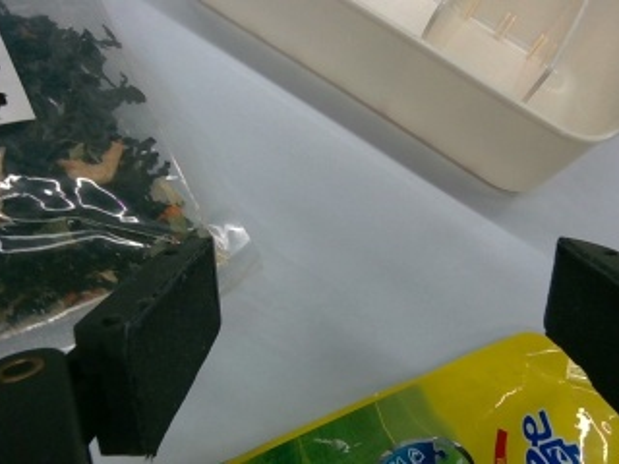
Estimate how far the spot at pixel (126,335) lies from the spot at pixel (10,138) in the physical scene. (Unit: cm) 10.2cm
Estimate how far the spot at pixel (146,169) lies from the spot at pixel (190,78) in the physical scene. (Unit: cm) 6.9cm
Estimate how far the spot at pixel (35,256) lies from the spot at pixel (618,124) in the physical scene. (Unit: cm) 20.5cm
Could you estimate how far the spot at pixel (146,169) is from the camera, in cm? 14.6cm
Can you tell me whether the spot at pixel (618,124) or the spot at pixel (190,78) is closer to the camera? The spot at pixel (618,124)
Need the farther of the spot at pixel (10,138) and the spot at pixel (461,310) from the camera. The spot at pixel (461,310)
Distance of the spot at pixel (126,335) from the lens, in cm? 6.3cm
